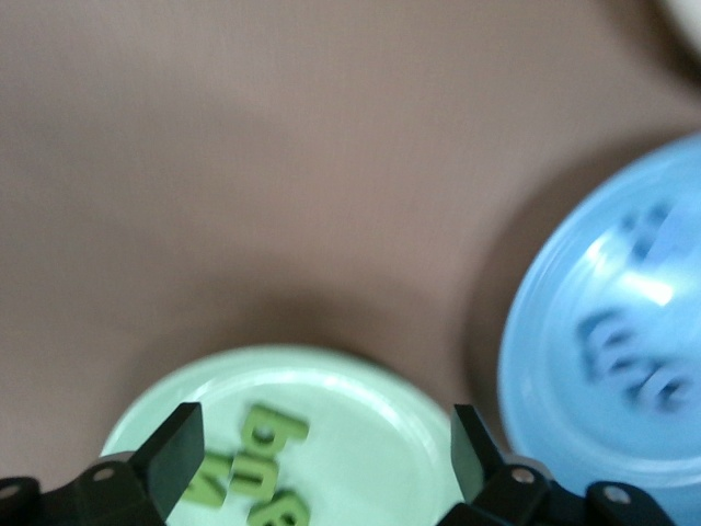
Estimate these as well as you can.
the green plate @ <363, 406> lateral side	Right.
